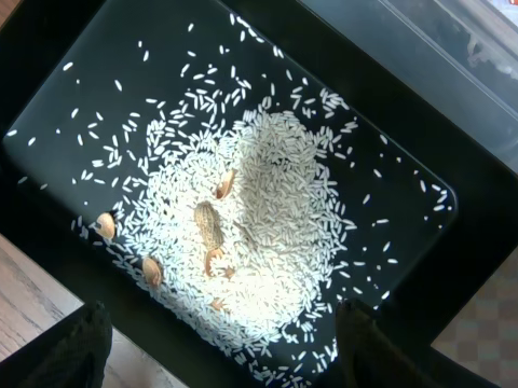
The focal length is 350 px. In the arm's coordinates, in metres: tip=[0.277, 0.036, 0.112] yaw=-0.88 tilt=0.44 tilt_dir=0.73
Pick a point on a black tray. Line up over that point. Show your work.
Black tray: pixel (28, 47)
Where the gripper would land: (220, 248)
Offset right in the picture ≈ -0.109 m
Offset up in the picture ≈ 0.112 m
Picture right, in the arm's axes = (cos(yaw), sin(yaw)) = (cos(-0.88), sin(-0.88)) = (0.637, -0.771)
Picture up, in the arm's axes = (-sin(yaw), cos(yaw)) = (0.771, 0.637)
Move = offset right · picture right + offset up · picture up = -0.109 · (0.637, -0.771) + 0.112 · (0.771, 0.637) = (0.017, 0.155) m
Goal = tip + move = (0.277, 0.036) + (0.017, 0.155) = (0.294, 0.191) m
Length of the move = √(0.017² + 0.155²) = 0.156 m
Lined up to begin with (within 0.02 m)? 0.156 ≥ 0.02, so no
